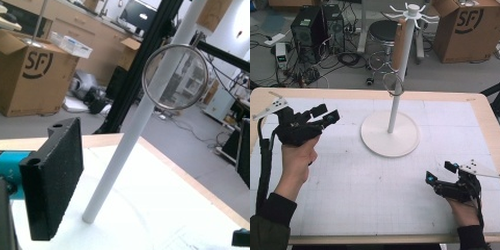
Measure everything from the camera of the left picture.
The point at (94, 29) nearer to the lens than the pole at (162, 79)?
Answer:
no
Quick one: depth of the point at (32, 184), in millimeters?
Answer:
70 mm
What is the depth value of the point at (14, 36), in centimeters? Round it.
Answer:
167 cm
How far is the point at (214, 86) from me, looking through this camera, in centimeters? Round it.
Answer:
515 cm
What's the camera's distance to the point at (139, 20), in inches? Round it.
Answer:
140 in
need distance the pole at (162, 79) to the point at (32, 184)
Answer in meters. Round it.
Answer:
0.21 m
